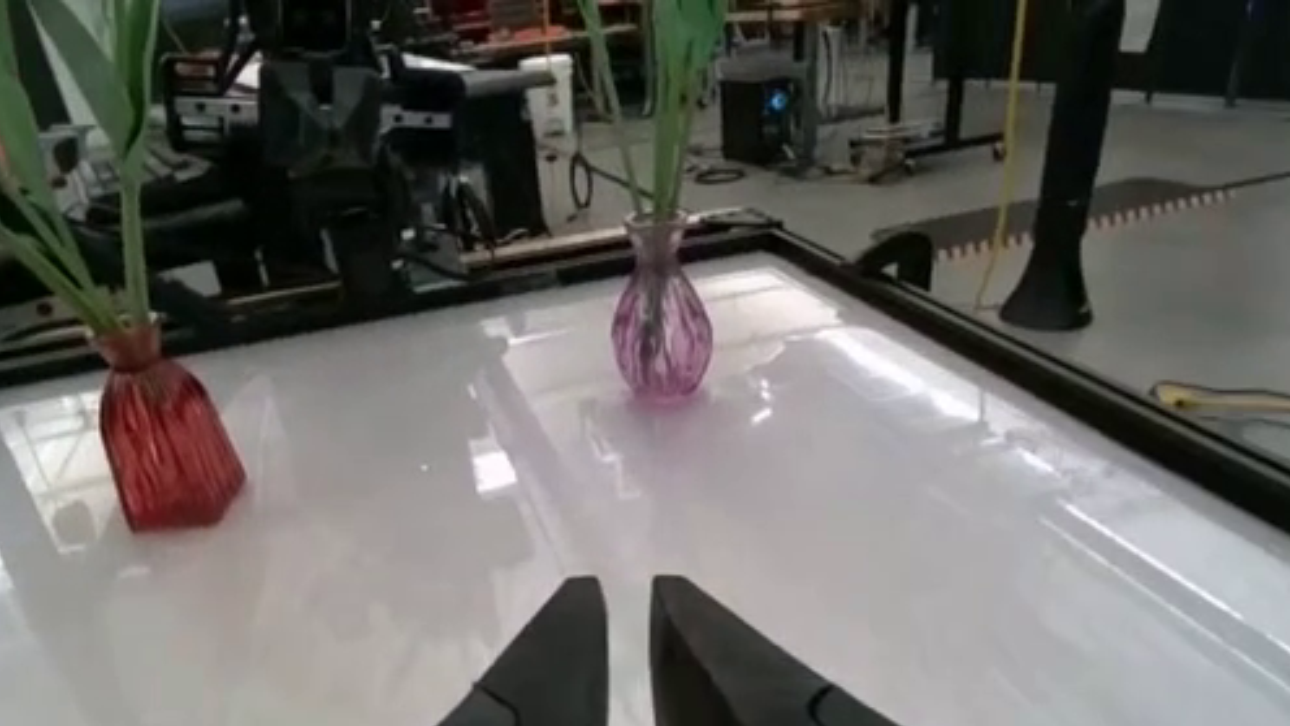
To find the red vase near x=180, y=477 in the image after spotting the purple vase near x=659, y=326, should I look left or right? left
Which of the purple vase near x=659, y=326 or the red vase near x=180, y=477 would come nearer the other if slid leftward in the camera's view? the purple vase
